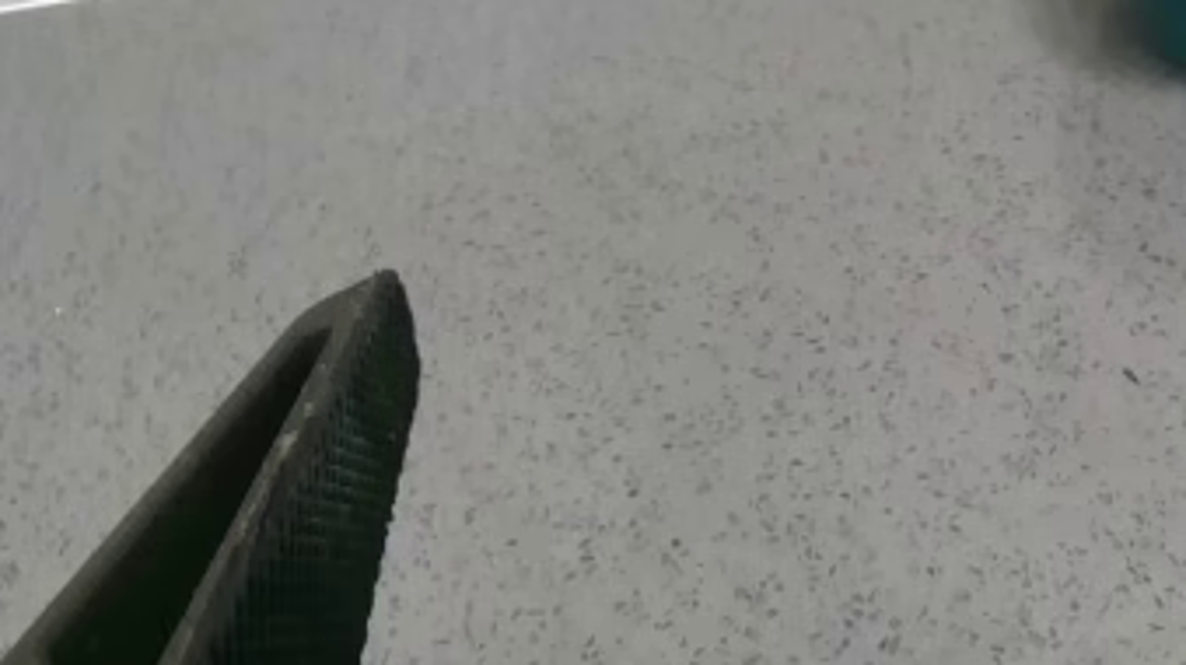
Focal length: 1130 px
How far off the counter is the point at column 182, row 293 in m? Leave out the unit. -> 0.00
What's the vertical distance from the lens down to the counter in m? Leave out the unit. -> 0.27
